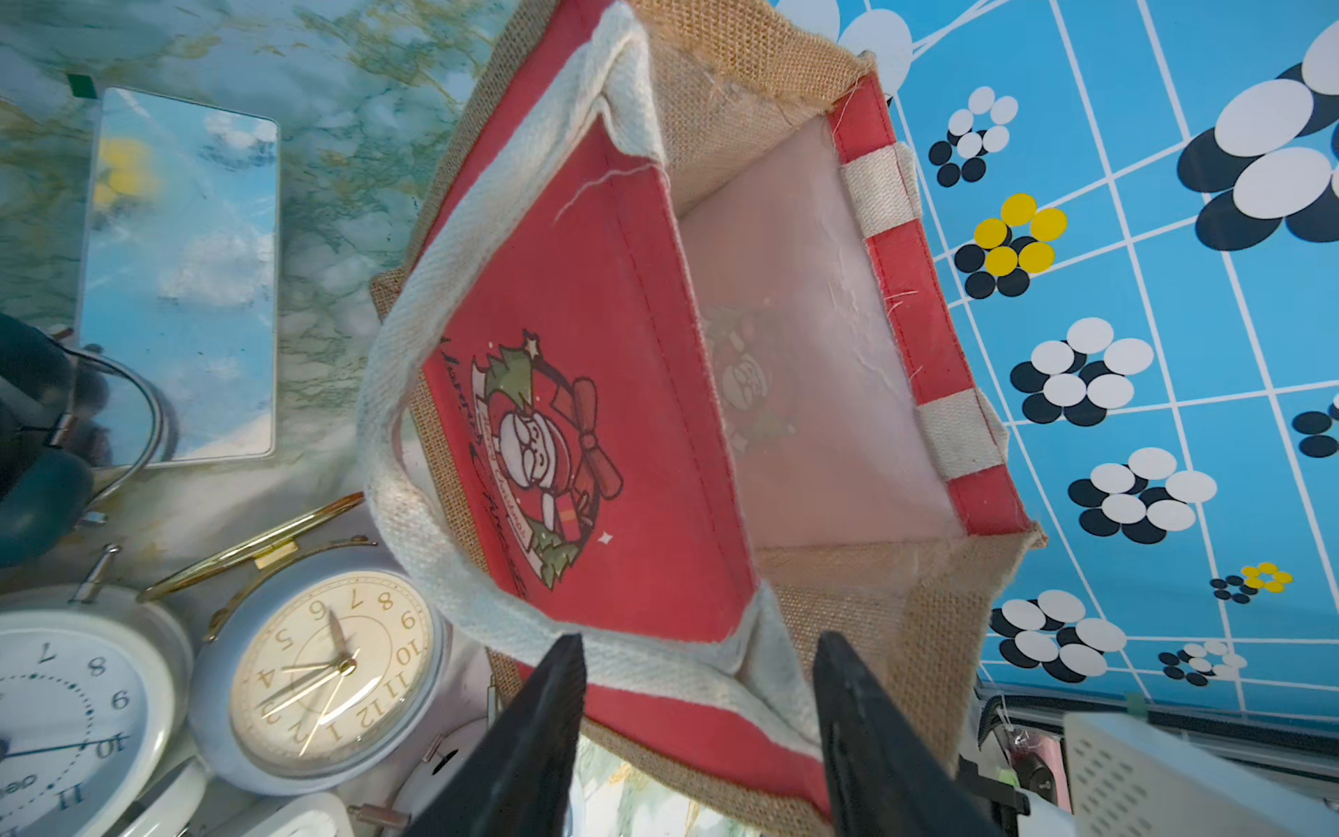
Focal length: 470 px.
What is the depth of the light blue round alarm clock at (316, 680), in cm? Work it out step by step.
Real span: about 8.4 cm
Endpoints: (242, 590), (380, 758)
Span in the image = sqrt((380 - 242)^2 + (758 - 590)^2) = 217 px
Depth = focal length * real span / span in the image = 470 * 8.4 / 217 = 18.2 cm
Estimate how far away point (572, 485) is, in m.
0.19
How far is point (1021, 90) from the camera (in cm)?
41.9
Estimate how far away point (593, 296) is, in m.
0.15
